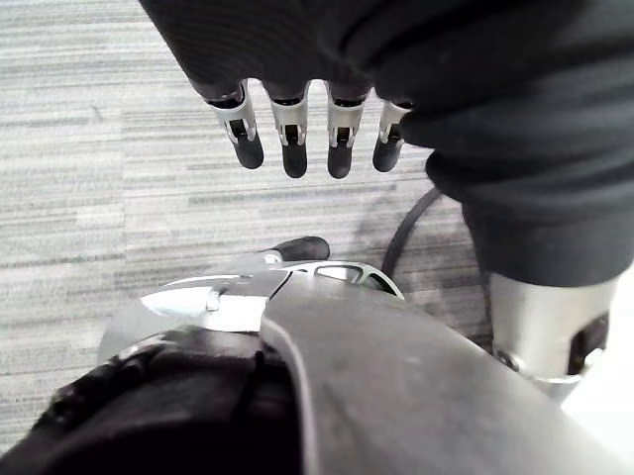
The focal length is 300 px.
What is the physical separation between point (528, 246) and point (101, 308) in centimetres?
67.0

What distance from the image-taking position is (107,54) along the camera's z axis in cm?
61.0

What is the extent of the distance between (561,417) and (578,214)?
0.254 feet

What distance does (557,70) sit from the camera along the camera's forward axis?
0.158 ft

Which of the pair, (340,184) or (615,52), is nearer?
(615,52)

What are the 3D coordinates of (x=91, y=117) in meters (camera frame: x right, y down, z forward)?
(-0.460, -0.256, 0.590)

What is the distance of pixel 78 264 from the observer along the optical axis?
1.813 feet

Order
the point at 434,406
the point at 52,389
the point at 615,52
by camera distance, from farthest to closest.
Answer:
1. the point at 52,389
2. the point at 434,406
3. the point at 615,52

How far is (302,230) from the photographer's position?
62.2 centimetres

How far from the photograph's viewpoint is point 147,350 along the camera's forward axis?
0.323ft

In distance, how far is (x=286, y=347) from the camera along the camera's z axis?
0.336ft

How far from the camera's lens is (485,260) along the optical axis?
0.272 ft

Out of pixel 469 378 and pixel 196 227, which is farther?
pixel 196 227

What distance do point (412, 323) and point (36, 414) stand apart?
2.340 feet

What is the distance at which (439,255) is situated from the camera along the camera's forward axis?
0.652 m

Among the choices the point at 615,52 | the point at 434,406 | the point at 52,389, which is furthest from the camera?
the point at 52,389

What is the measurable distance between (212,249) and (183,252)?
53 mm

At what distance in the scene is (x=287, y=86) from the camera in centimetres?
10.2

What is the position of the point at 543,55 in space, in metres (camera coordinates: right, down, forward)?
(0.034, -0.030, 0.046)

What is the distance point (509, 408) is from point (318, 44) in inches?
4.38

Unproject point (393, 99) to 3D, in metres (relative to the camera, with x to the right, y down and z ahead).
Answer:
(0.017, -0.037, 0.075)

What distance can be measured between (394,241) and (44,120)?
736 mm
